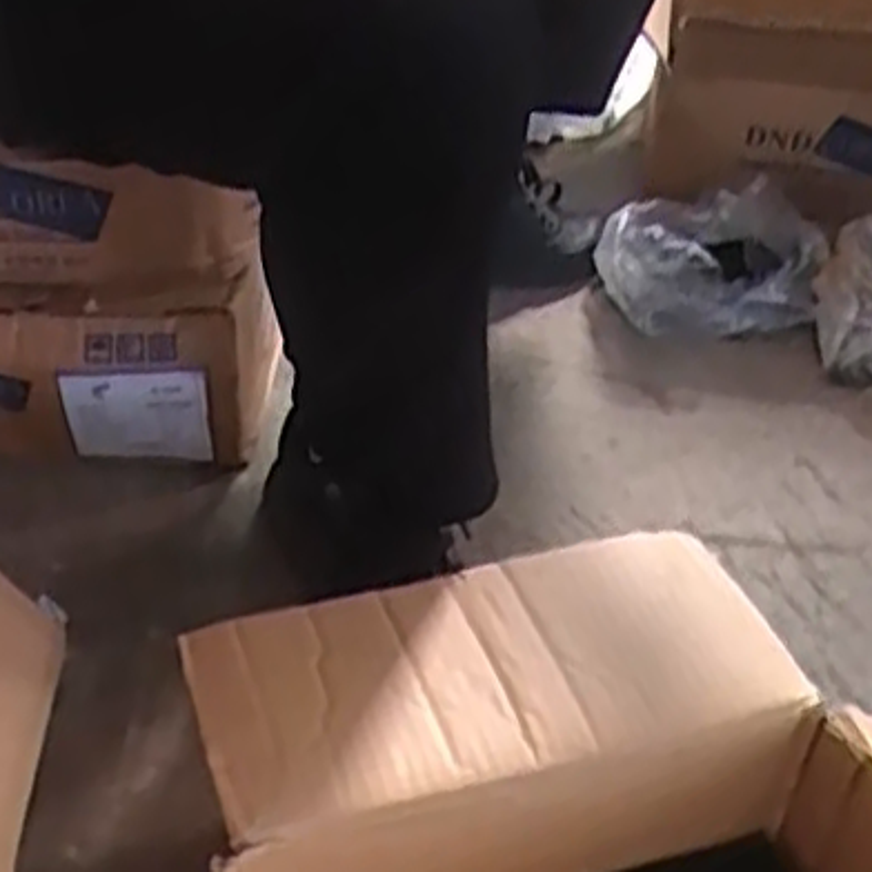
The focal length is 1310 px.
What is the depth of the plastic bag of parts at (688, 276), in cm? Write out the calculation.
Opposite edges: (602, 287), (827, 242)
True span ~ 19.8 cm
Span in the image = sqrt((827 - 602)**2 + (287 - 242)**2) = 229 px
Distance = focal length * true span / span in the image = 1310 * 19.8 / 229 = 113.3 cm
